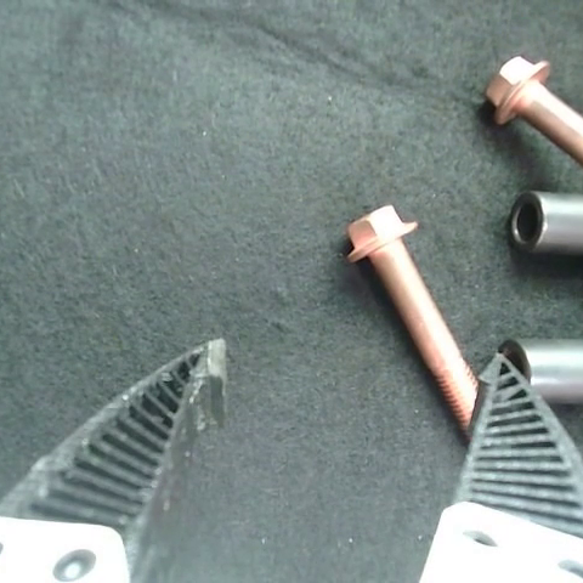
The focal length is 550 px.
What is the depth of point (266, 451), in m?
0.149
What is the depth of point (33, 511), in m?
0.081
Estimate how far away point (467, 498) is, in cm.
8.4
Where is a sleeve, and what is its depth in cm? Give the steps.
Position in the image: (582, 368)
Edge pixels: (574, 339), (574, 403)
Size in the image = 403 - 339 = 64 px
Physical size ≈ 1.7 cm
Distance = focal length × physical size / size in the image = 550 × 1.7 / 64 = 14.6 cm
